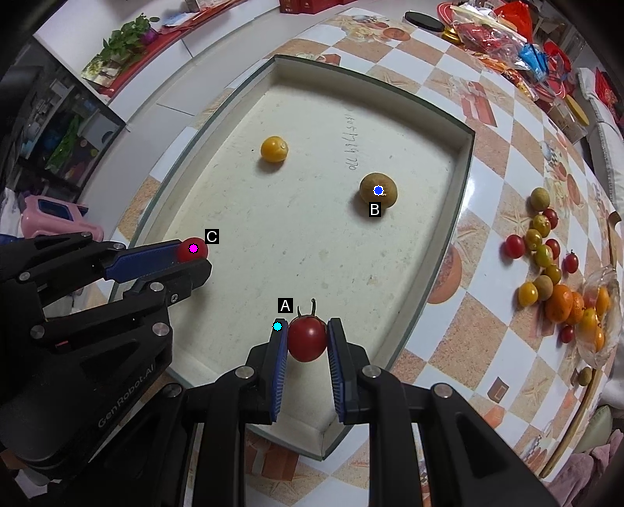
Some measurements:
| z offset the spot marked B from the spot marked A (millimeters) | 41 |
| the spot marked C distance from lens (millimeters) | 139 |
